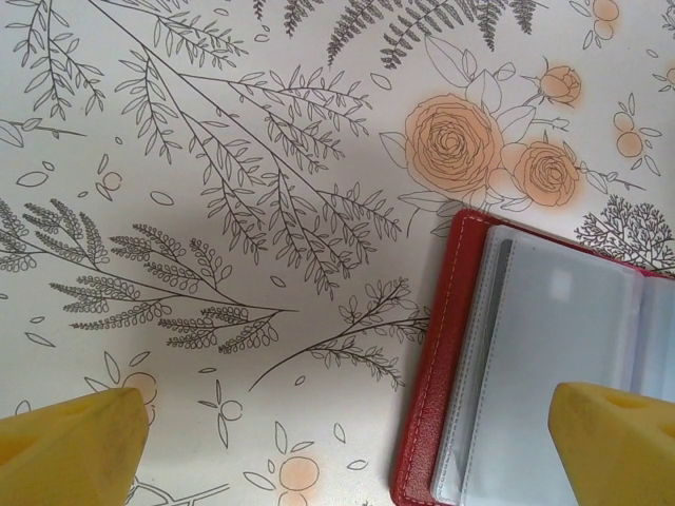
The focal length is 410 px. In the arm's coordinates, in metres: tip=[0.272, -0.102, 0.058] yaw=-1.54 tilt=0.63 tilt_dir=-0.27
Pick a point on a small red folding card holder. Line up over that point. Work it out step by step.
Small red folding card holder: pixel (423, 432)
Spot straight below the gripper: (320, 375)
Gap right in the picture ~ 0.034 m
Gap up in the picture ~ -0.020 m
Picture right, in the arm's axes = (cos(yaw), sin(yaw)) = (cos(-1.54), sin(-1.54)) = (0.031, -1.000)
Picture up, in the arm's axes = (-sin(yaw), cos(yaw)) = (1.000, 0.031)
Move = gap right * picture right + gap up * picture up = 0.034 * (0.031, -1.000) + (-0.020) * (1.000, 0.031) = (-0.019, -0.035) m
Target = tip + move = (0.272, -0.102) + (-0.019, -0.035) = (0.253, -0.137) m
Distance to move = sqrt((-0.019)**2 + (-0.035)**2) = 0.040 m
Lined up before the move (within 0.02 m)? 0.040 >= 0.02, so no
